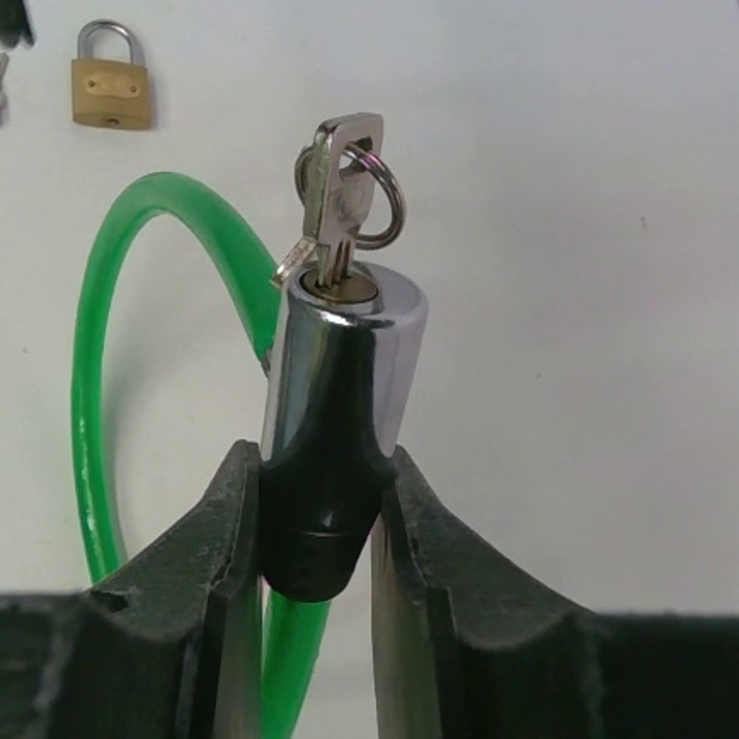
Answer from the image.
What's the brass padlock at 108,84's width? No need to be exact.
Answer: Roughly 4 cm.
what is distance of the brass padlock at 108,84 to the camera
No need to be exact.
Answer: Estimated at 36 cm.
